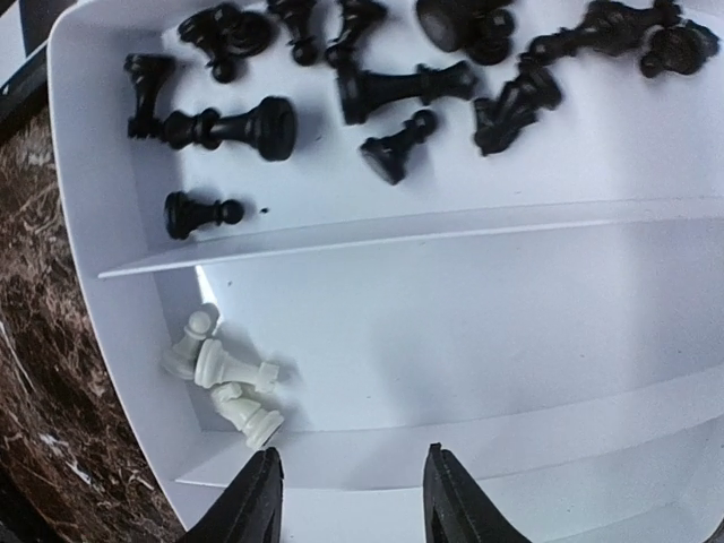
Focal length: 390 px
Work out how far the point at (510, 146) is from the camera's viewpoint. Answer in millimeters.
108 millimeters
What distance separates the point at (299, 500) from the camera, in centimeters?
15.3 centimeters
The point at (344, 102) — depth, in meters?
0.101 meters
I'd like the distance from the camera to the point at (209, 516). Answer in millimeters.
62 millimeters
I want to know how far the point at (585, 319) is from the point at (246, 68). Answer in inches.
5.6 inches
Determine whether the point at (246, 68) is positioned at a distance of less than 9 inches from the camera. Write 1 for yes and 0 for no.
1
